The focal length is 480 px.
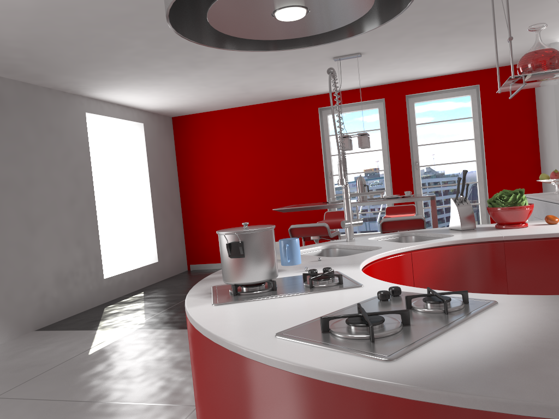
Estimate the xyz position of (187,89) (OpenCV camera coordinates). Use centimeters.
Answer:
(-118, -154, 622)

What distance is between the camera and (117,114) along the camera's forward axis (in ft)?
21.9

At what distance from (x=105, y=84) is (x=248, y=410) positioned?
530cm

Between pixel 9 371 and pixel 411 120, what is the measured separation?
5.87 meters

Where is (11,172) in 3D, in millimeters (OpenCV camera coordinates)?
(-2697, -377, 4877)

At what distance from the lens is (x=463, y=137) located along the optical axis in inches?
274

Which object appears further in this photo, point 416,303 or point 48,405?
point 48,405

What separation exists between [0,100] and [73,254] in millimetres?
1840

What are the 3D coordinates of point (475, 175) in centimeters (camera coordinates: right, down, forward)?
(282, -49, 695)

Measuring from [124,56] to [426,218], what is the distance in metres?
4.75

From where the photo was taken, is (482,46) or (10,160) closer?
(10,160)

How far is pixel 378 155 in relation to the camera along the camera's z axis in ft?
24.0

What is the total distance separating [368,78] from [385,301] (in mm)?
5825

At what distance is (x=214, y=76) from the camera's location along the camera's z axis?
5.68m

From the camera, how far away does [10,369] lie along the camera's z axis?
12.5ft

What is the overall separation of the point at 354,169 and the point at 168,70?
3.36 meters

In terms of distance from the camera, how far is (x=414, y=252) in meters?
2.24

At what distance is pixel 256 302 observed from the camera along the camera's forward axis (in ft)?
4.54

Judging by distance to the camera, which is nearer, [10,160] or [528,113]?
[10,160]

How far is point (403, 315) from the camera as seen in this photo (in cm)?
102

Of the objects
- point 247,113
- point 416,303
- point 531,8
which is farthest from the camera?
point 247,113

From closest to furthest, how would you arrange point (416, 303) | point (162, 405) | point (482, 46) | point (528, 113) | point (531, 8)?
1. point (416, 303)
2. point (162, 405)
3. point (531, 8)
4. point (482, 46)
5. point (528, 113)

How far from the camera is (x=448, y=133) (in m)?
7.02
